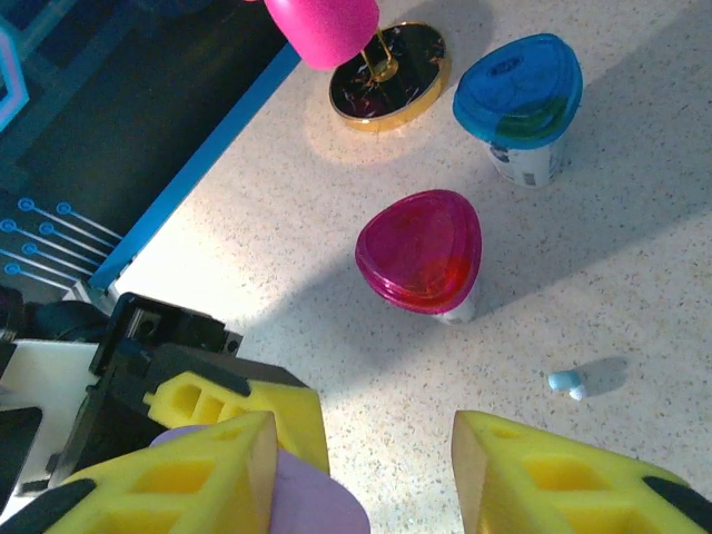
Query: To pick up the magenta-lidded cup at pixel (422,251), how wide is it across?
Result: About 9.3 cm, judging by the image.
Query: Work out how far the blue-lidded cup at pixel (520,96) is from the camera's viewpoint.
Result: I'd estimate 33.6 cm.
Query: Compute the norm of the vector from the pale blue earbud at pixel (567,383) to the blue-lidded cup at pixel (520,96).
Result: ~22.2 cm
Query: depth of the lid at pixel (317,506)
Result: It's roughly 10.1 cm from the lens.
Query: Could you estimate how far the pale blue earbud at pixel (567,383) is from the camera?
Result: Somewhere near 32.5 cm.
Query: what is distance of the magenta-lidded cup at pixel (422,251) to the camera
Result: Somewhere near 31.7 cm.
